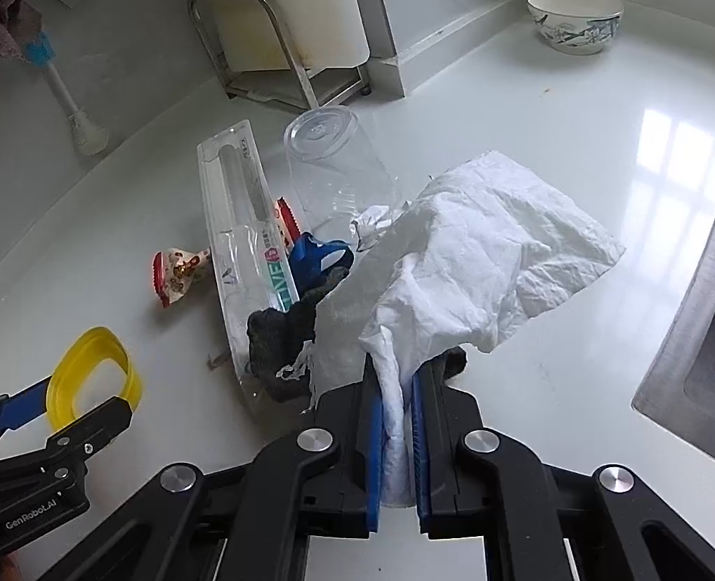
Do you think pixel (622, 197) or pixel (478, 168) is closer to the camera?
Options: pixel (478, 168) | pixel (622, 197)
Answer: pixel (478, 168)
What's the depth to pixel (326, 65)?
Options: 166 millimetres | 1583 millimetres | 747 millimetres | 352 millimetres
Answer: 352 millimetres
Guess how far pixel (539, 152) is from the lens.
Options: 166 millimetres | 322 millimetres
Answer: 322 millimetres
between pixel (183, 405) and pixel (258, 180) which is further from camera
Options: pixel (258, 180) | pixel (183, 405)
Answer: pixel (258, 180)
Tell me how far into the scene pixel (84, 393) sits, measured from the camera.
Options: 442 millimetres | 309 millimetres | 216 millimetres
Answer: 309 millimetres
